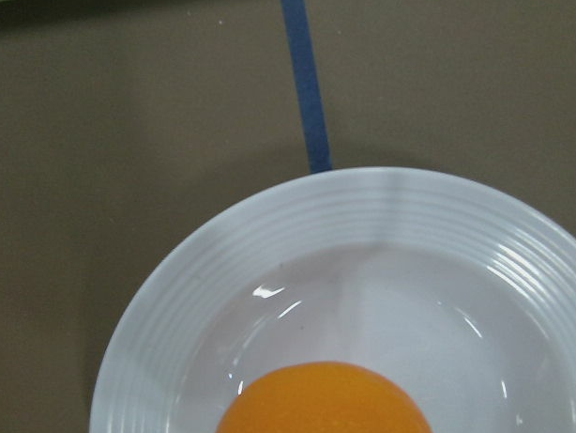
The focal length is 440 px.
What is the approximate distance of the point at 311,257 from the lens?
0.171m

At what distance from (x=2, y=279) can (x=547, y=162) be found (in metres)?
0.253

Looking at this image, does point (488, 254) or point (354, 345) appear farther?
point (354, 345)

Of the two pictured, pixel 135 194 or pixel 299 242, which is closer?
pixel 299 242

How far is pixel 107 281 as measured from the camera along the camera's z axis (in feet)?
0.654

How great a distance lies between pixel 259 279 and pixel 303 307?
2.7 cm

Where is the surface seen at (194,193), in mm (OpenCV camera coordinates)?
(-42, -10, 196)

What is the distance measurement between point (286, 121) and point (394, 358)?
11.5 cm

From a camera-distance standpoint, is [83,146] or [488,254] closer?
[488,254]

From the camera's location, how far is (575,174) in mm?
193

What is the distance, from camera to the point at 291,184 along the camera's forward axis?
0.527ft

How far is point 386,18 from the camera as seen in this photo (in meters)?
0.189

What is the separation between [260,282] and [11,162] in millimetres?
126

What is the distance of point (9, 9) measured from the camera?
0.190 meters

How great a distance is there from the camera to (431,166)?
7.63 inches

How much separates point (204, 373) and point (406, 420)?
0.267 feet

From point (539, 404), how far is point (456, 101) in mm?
133

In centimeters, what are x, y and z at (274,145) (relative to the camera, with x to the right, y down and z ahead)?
(-0.6, -3.2, 19.4)

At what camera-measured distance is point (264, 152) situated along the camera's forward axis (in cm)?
19.4

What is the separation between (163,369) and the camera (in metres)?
0.170

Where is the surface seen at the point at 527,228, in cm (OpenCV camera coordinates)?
(8.9, 0.5, 16.0)
